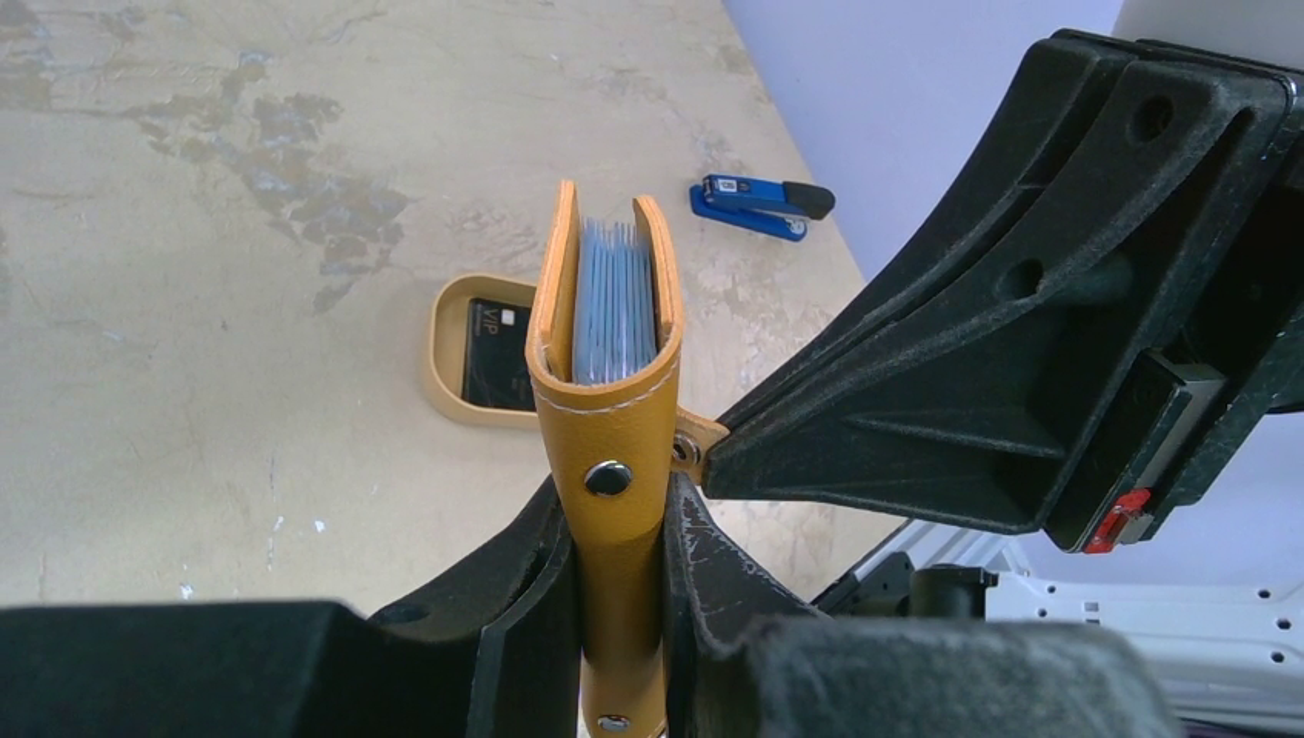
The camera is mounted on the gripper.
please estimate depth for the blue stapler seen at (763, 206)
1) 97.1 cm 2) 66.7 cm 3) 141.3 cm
2
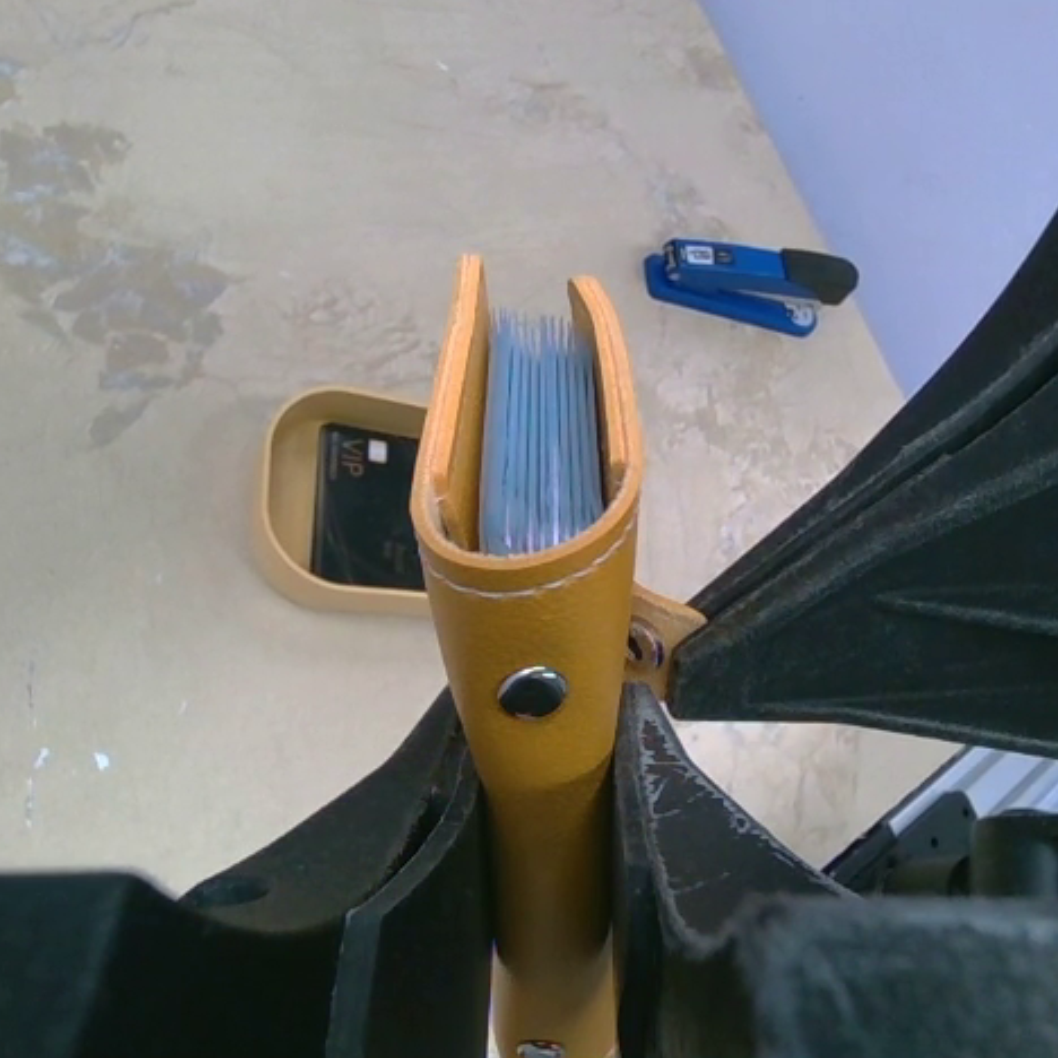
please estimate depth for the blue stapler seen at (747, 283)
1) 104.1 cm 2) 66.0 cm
2
